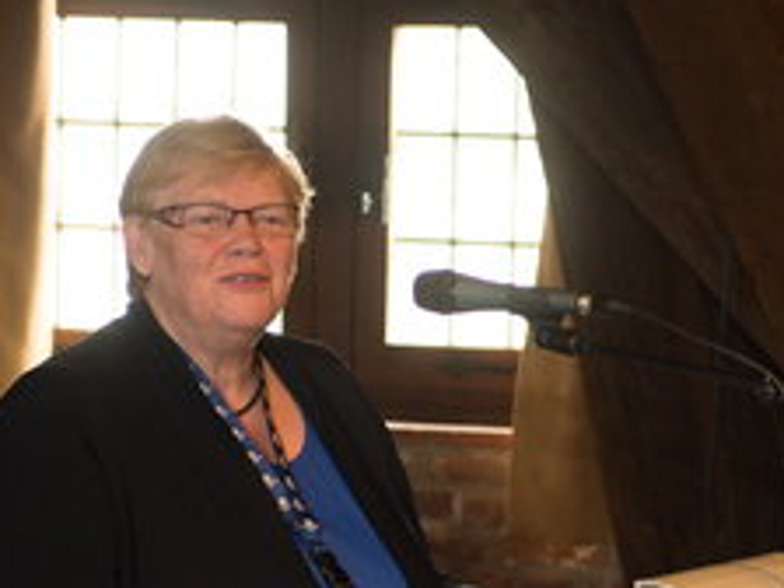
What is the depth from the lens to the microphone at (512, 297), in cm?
256.2
